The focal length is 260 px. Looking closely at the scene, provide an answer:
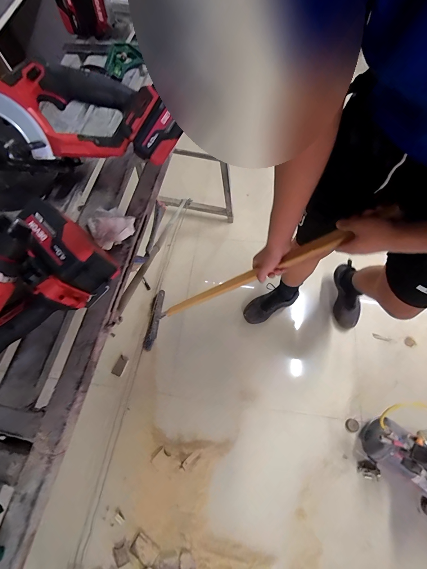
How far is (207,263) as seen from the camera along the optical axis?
1.430m

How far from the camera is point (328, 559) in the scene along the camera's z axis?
0.915m

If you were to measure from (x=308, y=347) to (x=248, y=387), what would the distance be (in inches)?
12.93

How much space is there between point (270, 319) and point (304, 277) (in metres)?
0.312

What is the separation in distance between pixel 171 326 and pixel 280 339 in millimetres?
511

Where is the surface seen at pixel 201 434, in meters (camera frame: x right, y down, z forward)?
(-0.048, 0.615, 1.083)

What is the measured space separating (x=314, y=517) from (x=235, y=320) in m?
0.792

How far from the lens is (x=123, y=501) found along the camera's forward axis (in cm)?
100.2

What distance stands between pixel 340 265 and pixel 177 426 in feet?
3.280

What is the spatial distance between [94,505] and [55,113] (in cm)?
125.9

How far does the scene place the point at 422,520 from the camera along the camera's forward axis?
95.3 centimetres

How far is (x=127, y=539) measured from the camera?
961 millimetres

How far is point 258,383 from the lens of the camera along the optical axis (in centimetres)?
116.9

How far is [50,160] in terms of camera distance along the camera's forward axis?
0.398m

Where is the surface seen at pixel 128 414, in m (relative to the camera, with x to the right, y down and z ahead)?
(-0.346, 0.531, 1.079)

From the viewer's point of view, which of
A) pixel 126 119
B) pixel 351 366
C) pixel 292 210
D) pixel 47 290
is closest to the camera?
pixel 47 290

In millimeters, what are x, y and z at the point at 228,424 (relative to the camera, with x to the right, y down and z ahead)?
(64, 585, 1102)

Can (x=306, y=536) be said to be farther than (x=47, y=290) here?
Yes

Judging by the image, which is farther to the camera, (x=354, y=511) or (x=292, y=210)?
(x=354, y=511)

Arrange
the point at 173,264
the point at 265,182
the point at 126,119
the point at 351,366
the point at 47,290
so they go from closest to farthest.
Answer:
the point at 47,290, the point at 126,119, the point at 351,366, the point at 173,264, the point at 265,182

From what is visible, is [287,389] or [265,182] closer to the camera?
[287,389]

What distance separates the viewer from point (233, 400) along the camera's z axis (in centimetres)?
114.1

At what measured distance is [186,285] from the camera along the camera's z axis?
1348mm
